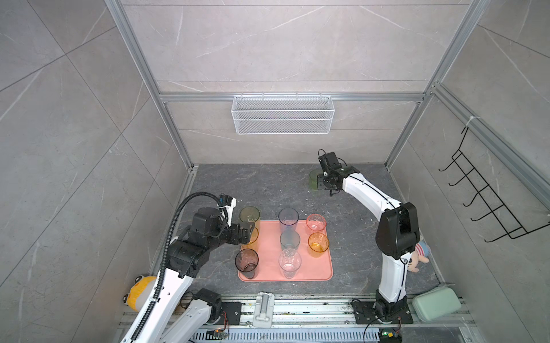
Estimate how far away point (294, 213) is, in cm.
86.3
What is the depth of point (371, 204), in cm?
58.6
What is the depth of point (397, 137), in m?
1.134
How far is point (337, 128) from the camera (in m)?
1.085
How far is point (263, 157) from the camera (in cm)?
123.7
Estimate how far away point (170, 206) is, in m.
1.089
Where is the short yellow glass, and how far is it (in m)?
(318, 243), 0.908 m
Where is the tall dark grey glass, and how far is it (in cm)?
(246, 263), 84.4 cm
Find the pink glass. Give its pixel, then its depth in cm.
(316, 223), 95.7 cm
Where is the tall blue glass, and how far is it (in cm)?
(288, 217), 88.0 cm
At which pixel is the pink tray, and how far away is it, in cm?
(303, 253), 91.0 cm
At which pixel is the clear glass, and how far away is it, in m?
(289, 263), 0.861 m
